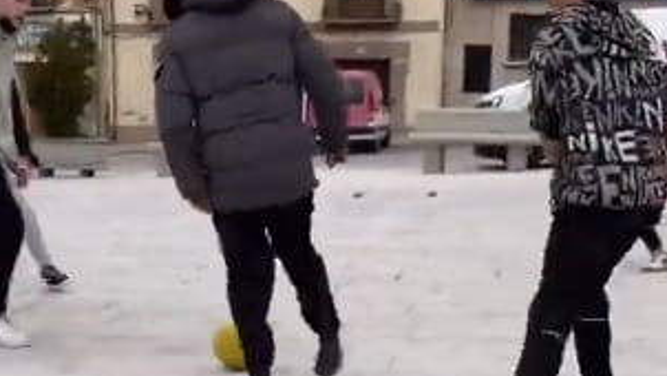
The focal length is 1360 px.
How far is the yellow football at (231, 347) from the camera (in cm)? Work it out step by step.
Endpoints: (222, 324), (234, 373)
Actual span ≈ 19.8 cm
Span in the image = sqrt((234 - 222)^2 + (373 - 324)^2) = 50 px
Distance = focal length * actual span / span in the image = 1360 * 19.8 / 50 = 538.6 cm
